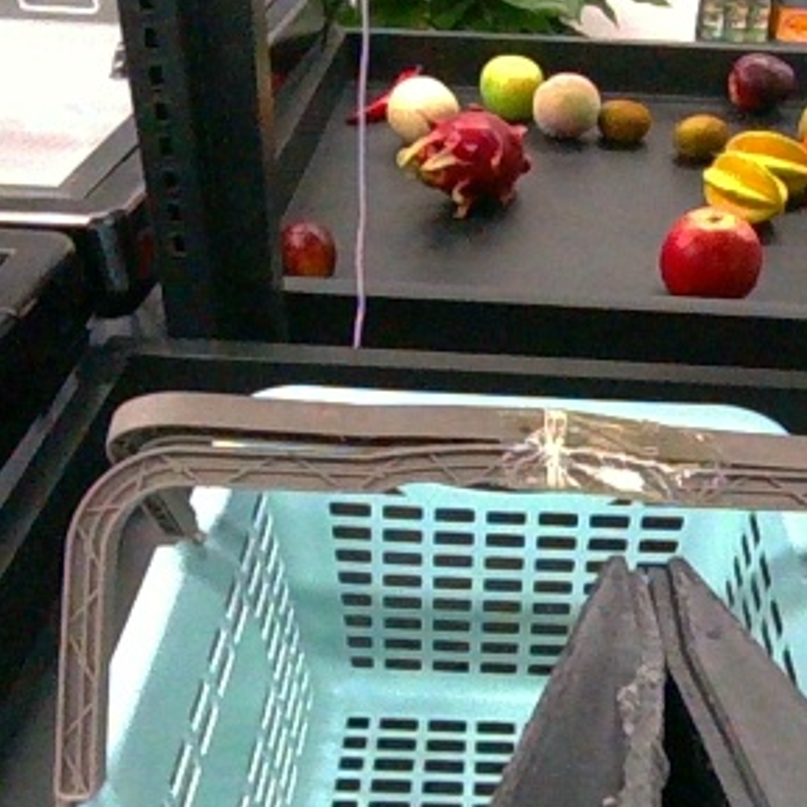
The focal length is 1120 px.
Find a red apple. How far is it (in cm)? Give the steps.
Location: (710, 255)
Endpoints: (660, 252), (760, 252)
Apparent span = 760 - 660 = 100 px
Actual span ≈ 9.5 cm
Distance = focal length × actual span / apparent span = 1120 × 9.5 / 100 = 106.4 cm
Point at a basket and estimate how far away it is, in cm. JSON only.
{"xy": [328, 671], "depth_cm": 64.2}
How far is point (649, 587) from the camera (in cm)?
9.2
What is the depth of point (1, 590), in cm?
63.6
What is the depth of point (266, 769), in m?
0.54
